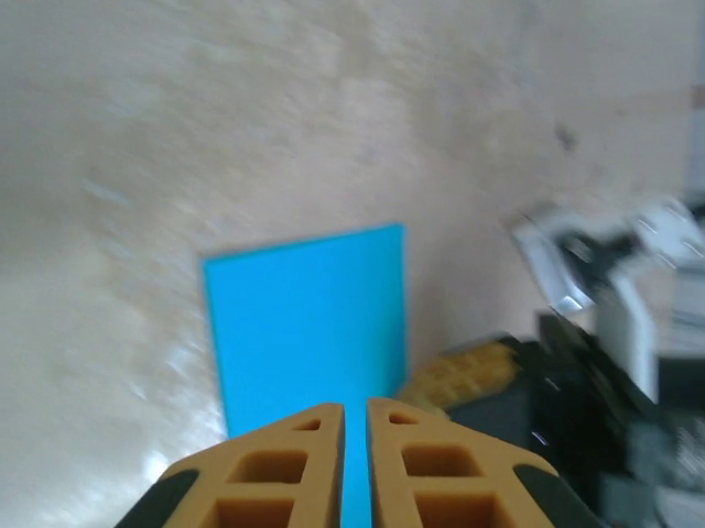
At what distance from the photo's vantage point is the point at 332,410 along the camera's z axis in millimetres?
84

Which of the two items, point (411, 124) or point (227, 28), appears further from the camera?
point (411, 124)

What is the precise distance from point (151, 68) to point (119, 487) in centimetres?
13.0

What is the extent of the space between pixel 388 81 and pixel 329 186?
0.06m

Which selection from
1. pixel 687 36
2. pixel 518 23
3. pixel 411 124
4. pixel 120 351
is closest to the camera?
pixel 120 351

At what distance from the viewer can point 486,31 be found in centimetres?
22.6

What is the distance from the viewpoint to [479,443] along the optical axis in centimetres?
7.0

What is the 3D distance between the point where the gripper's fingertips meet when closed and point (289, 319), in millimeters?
79

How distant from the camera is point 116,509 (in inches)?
5.31

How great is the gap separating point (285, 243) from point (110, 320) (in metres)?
0.06

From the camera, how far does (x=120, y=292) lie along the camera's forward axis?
12.8cm

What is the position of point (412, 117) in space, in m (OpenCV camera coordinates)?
(0.030, -0.067, 0.199)

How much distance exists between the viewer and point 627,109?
367 mm

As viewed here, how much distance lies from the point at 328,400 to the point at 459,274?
4.01 inches

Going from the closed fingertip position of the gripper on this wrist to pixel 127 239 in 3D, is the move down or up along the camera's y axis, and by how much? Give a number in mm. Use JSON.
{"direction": "up", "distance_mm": 41}

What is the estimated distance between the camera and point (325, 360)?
7.21 inches

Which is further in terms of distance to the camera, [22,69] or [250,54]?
[250,54]

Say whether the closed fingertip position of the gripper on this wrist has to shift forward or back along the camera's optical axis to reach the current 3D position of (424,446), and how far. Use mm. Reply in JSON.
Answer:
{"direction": "back", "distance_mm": 23}

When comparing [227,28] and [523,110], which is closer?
[227,28]

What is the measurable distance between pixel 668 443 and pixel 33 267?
223 mm

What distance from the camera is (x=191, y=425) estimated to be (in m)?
0.15

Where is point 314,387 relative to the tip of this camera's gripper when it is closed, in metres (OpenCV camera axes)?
(-0.015, 0.019, 0.087)

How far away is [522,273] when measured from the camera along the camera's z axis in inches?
11.14

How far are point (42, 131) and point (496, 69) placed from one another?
21.7 centimetres

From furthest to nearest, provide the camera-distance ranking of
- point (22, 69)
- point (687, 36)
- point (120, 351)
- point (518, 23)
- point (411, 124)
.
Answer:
point (687, 36) > point (518, 23) > point (411, 124) > point (120, 351) > point (22, 69)

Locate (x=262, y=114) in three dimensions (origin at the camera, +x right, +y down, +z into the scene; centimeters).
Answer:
(-3.0, -5.1, 15.1)

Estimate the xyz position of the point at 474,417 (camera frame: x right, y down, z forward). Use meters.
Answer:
(0.052, 0.065, 0.177)
